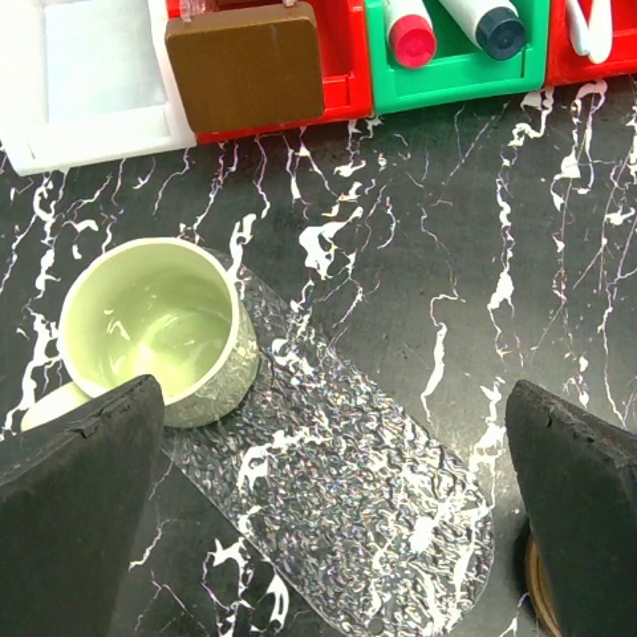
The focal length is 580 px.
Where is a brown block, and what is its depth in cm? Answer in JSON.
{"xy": [246, 60], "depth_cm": 30.0}
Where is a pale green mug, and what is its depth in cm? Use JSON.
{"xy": [155, 321], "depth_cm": 34.8}
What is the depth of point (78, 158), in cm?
37.5
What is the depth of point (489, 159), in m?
0.41
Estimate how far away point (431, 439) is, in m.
0.35
